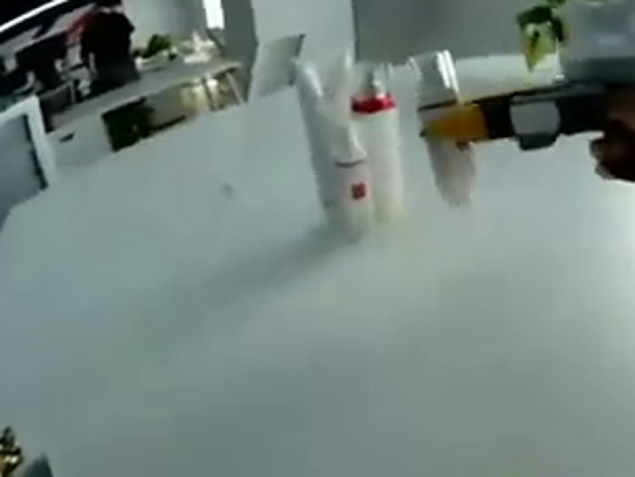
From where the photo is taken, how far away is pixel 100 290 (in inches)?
18.12

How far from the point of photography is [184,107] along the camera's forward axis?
4371mm

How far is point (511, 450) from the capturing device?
0.701ft

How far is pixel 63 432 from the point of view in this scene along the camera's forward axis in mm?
289

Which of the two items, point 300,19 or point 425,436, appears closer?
point 425,436

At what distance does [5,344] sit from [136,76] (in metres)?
3.74

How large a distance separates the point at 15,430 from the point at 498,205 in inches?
21.01

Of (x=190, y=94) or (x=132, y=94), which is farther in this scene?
(x=190, y=94)

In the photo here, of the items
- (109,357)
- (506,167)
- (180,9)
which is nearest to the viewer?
(109,357)

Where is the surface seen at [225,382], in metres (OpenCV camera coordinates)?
(-0.068, 0.101, 0.304)

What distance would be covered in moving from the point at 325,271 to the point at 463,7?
2.98 meters

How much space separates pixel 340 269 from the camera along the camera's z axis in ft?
1.30

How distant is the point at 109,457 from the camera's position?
262 millimetres

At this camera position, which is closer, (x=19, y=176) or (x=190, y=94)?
(x=19, y=176)

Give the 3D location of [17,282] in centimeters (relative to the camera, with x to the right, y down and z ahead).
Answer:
(-44.8, 3.4, 54.7)

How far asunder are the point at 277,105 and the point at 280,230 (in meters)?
0.65

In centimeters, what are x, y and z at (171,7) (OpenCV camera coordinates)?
(-207.1, -328.5, 531.7)

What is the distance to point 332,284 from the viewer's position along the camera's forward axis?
1.253ft

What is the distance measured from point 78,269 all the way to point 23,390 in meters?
0.20

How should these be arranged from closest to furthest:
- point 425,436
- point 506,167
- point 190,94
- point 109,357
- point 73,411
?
1. point 425,436
2. point 73,411
3. point 109,357
4. point 506,167
5. point 190,94

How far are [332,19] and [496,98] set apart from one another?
2.87 metres

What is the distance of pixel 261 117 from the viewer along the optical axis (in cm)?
96.3

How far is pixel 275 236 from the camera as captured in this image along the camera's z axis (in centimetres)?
47.3
